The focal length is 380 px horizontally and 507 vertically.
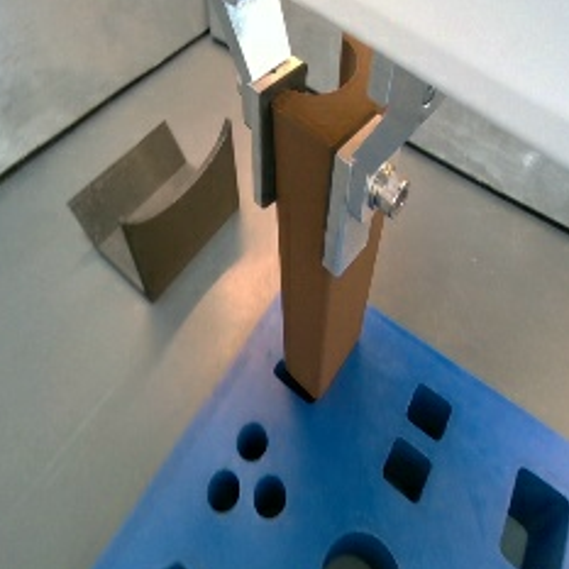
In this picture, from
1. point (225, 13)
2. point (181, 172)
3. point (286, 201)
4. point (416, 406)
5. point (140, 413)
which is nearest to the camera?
point (225, 13)

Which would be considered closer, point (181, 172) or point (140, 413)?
point (140, 413)

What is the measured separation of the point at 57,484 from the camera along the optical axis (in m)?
0.268

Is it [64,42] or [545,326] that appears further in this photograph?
[64,42]

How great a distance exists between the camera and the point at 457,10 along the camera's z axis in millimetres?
66

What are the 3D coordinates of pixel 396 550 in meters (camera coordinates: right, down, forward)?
(0.060, 0.106, 0.200)

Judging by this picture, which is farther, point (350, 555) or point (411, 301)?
point (411, 301)

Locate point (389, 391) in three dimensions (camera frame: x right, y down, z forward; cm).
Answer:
(6.7, 5.2, 24.4)

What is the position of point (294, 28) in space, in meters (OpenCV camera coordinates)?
(0.012, -0.241, 0.481)

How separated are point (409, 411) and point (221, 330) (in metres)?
0.159

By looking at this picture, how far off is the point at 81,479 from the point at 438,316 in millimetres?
297

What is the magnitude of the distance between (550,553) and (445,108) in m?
0.329

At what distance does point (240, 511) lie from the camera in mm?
211

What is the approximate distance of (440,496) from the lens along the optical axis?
213 mm

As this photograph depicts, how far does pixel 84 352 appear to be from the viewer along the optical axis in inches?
12.55

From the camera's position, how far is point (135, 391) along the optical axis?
0.302 metres

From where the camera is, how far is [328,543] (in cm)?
20.3

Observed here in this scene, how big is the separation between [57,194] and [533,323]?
1.576 feet

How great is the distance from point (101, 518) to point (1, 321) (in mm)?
177

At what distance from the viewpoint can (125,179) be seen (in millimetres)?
380

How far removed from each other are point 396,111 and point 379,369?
0.570ft

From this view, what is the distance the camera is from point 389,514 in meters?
0.209

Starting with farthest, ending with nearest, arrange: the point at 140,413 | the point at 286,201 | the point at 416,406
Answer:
the point at 140,413 → the point at 416,406 → the point at 286,201
